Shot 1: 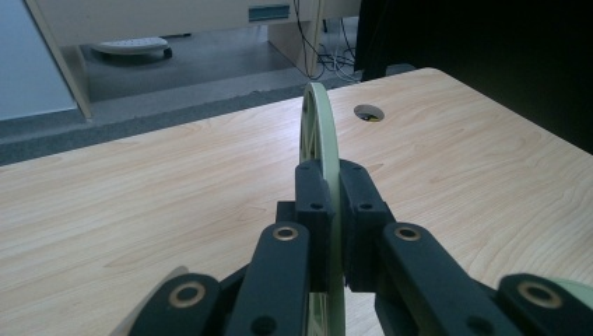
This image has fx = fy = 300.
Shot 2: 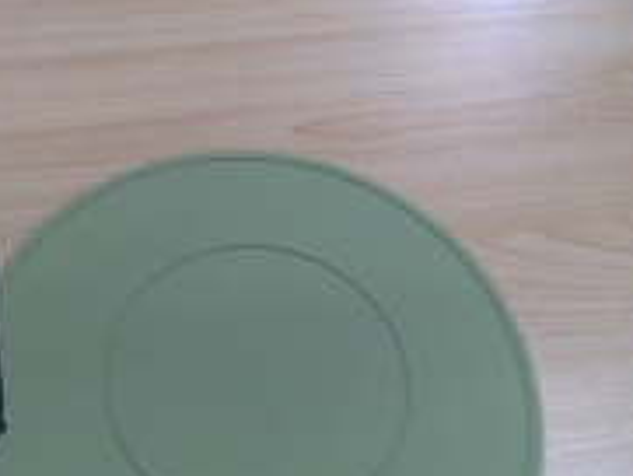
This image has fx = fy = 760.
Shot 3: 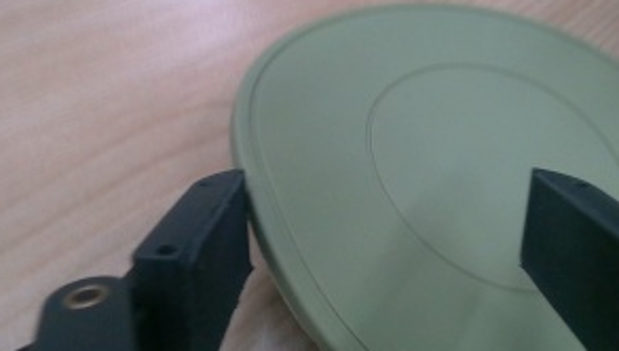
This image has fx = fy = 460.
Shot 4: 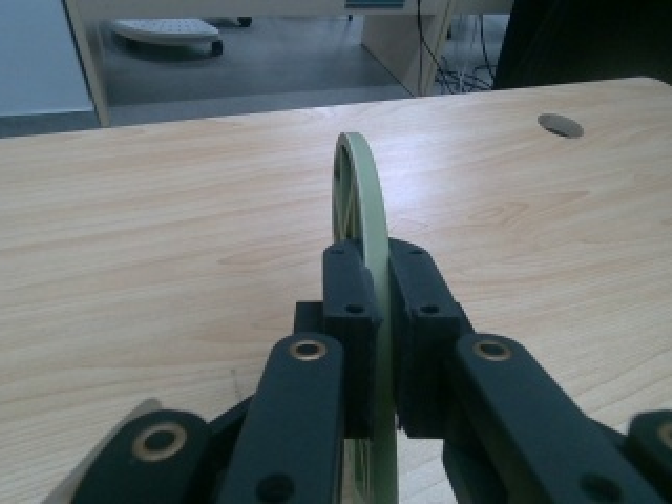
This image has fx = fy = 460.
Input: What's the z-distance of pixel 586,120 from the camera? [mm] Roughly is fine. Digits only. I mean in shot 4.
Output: 509
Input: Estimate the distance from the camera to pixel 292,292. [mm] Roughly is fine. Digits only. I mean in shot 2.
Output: 226
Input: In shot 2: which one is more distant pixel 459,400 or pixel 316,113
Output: pixel 316,113
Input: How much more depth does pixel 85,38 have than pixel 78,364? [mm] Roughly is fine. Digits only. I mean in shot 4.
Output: 987
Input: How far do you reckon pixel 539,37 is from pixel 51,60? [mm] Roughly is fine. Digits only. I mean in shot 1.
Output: 1673
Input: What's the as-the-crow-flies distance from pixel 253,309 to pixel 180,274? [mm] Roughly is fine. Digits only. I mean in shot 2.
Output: 24
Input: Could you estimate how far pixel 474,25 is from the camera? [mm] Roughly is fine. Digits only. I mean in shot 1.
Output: 1084
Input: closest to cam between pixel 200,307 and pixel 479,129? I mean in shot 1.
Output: pixel 200,307
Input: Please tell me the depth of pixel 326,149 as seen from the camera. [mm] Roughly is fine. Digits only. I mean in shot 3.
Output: 119
